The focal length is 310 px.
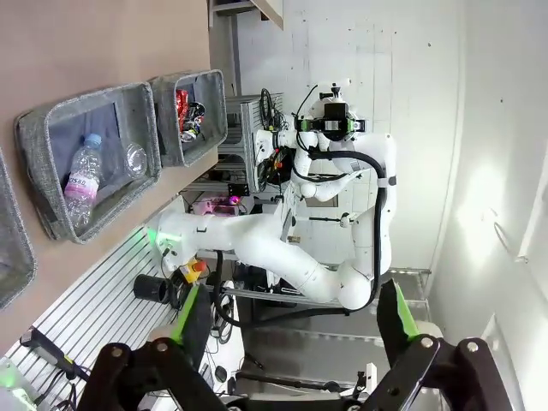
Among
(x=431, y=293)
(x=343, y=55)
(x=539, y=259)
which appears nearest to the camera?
(x=539, y=259)

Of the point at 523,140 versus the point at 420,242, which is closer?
the point at 523,140

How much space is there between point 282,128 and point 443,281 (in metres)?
2.970

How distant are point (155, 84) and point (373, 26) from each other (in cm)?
296.2

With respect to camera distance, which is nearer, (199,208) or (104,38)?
(104,38)

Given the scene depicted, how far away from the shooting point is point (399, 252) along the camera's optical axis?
3993 mm

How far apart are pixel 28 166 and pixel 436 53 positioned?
352.1 cm

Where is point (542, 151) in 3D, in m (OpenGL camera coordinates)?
(1.783, 0.393, -1.502)

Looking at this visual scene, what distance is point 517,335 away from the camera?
5.637 feet

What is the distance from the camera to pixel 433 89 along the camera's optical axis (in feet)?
9.511

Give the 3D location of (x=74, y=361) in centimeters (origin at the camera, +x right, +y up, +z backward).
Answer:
(-49.7, -37.4, -58.6)

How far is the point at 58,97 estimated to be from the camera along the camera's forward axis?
414 millimetres

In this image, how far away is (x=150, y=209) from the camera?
728mm

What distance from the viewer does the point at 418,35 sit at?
2.676 metres

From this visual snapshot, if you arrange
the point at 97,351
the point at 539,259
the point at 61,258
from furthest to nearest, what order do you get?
the point at 539,259 > the point at 97,351 > the point at 61,258

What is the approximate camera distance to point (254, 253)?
868 millimetres

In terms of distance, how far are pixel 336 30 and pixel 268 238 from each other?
2876 mm

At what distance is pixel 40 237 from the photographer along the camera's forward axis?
0.407 metres

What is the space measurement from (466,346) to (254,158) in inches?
75.68

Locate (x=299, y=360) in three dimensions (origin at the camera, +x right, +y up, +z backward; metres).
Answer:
(0.246, -1.591, -3.036)

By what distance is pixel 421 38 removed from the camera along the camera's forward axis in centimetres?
268.2

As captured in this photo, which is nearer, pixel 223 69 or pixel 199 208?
pixel 199 208

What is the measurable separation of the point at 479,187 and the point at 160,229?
2.881 m
